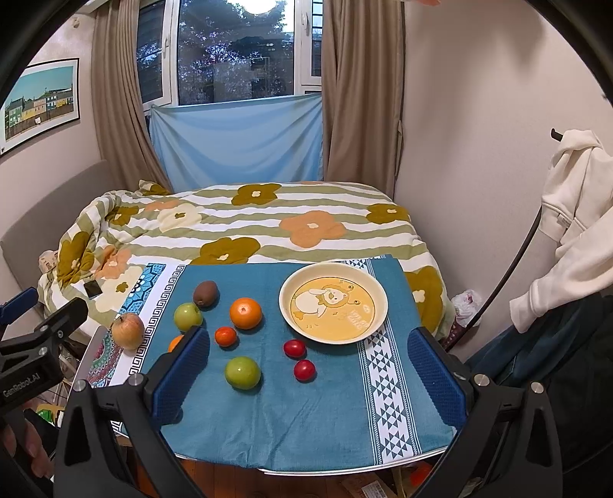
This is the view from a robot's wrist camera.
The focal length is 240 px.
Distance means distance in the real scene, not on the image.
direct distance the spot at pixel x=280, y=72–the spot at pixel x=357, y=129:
0.669 m.
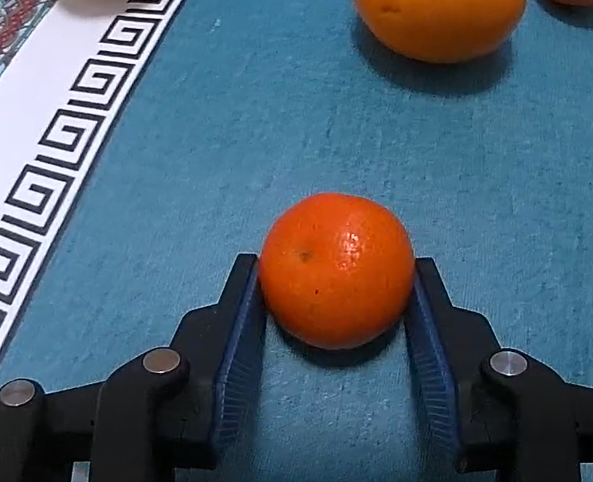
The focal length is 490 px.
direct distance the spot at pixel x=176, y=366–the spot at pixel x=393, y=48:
0.122 m.
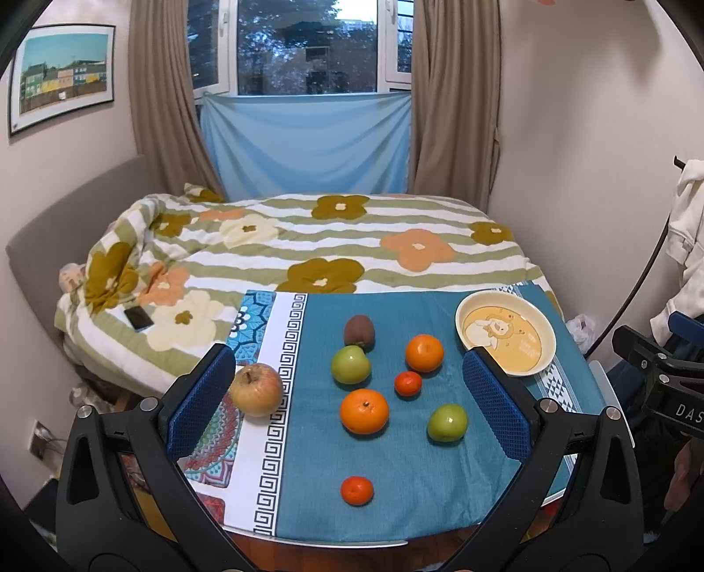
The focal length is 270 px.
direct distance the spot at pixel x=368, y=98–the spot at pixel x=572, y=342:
1.540 m.
